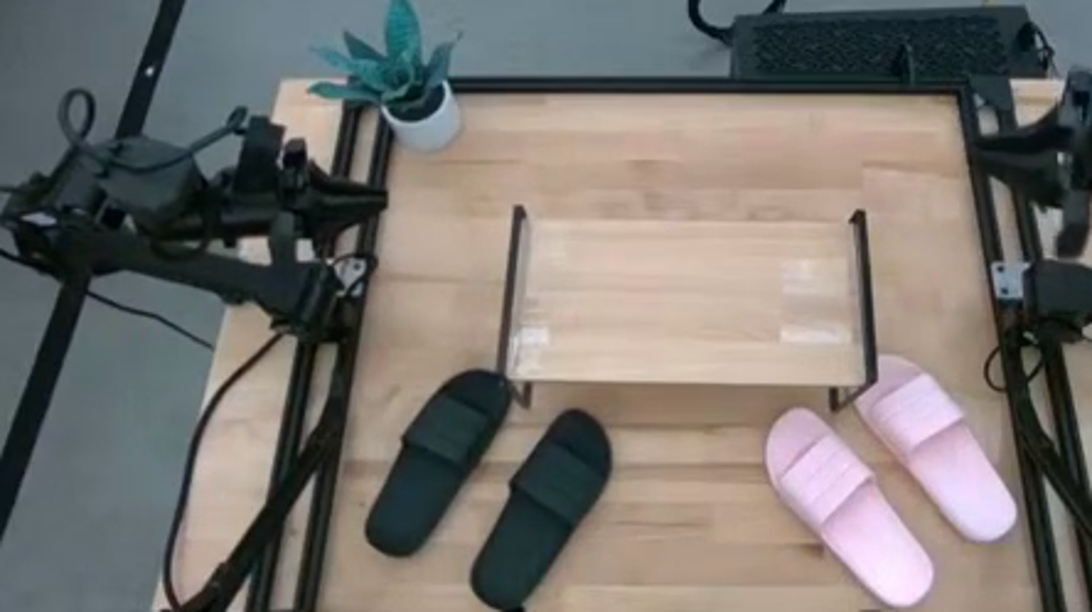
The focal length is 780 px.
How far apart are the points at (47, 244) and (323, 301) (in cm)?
27.7
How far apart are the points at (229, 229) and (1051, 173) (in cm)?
71.0
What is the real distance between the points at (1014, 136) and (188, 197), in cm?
70.8
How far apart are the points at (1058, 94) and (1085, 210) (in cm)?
16.9
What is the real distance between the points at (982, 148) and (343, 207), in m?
0.587
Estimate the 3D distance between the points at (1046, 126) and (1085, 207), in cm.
9.7
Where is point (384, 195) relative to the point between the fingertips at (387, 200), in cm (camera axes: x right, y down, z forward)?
-0.4, -0.5, 0.4
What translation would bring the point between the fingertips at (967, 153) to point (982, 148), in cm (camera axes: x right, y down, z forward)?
1.3, -0.4, 0.0
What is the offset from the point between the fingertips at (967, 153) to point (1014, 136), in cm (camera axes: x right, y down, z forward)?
3.6, -1.4, -1.4
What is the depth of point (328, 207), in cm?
72.1
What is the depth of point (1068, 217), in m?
0.598
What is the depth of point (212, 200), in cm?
69.5
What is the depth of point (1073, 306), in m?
0.878
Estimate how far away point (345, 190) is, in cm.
76.2
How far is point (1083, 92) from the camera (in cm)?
67.8
